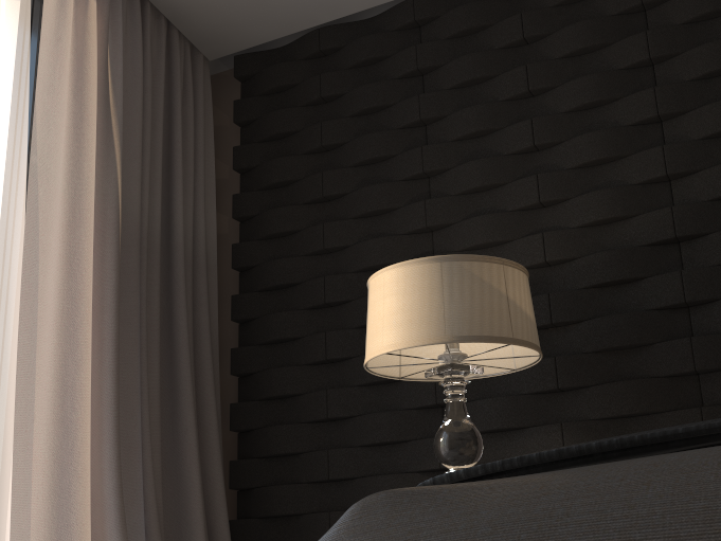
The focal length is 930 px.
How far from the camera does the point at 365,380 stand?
308 centimetres

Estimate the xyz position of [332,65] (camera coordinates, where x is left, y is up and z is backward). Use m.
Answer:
(0.10, 0.78, -3.54)

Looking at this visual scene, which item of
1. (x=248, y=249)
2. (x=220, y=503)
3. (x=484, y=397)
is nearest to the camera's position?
(x=484, y=397)

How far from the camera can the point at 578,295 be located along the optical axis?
2802 mm

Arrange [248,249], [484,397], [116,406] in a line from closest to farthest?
[116,406] < [484,397] < [248,249]

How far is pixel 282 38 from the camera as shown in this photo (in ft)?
12.4

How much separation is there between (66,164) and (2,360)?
66 centimetres

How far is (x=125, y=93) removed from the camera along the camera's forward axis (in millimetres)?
3165

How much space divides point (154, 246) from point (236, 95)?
907mm

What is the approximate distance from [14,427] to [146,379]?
1.72 feet

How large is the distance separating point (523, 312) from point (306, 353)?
111cm

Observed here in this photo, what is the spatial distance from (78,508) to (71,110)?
3.91 ft

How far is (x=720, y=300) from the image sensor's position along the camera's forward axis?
2.60 meters

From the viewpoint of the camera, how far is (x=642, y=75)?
115 inches

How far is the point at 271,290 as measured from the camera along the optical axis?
3400 mm

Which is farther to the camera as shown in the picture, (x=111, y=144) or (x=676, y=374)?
(x=111, y=144)

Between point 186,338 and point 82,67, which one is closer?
point 82,67

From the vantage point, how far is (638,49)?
2900 millimetres

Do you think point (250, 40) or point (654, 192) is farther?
point (250, 40)

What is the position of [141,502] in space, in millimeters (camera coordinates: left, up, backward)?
(642, -681, -2774)

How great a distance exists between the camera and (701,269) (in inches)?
104

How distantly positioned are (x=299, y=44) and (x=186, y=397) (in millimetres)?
1440

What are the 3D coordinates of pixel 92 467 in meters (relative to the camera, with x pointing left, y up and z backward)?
(0.76, -0.56, -2.68)
